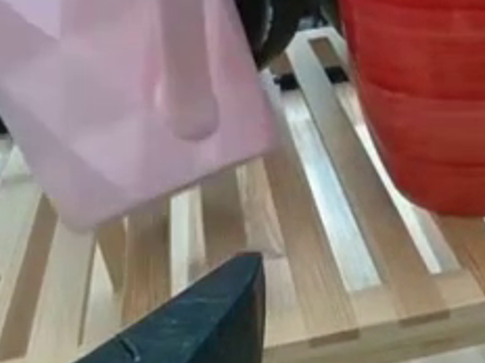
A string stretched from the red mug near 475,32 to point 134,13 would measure 0.094 m.
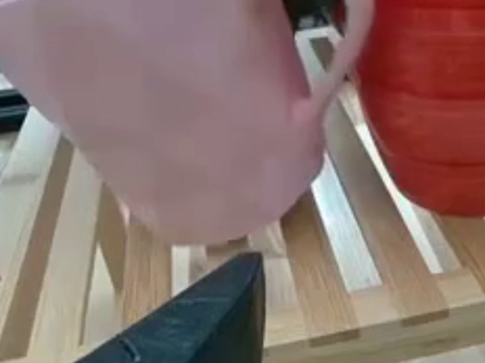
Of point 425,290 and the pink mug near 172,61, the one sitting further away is point 425,290.
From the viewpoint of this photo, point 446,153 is 0.214 m away.
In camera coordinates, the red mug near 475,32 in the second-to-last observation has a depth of 0.184 m.
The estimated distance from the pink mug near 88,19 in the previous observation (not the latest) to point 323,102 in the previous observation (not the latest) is 0.172 m.
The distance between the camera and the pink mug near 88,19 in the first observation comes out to 0.186 m.
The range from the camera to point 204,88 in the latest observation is 0.189 m.
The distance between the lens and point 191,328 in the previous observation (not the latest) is 0.079 m.
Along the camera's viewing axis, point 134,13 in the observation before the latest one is 0.186 m out.
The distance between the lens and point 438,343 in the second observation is 0.212 m.
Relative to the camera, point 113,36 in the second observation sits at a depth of 0.173 m.
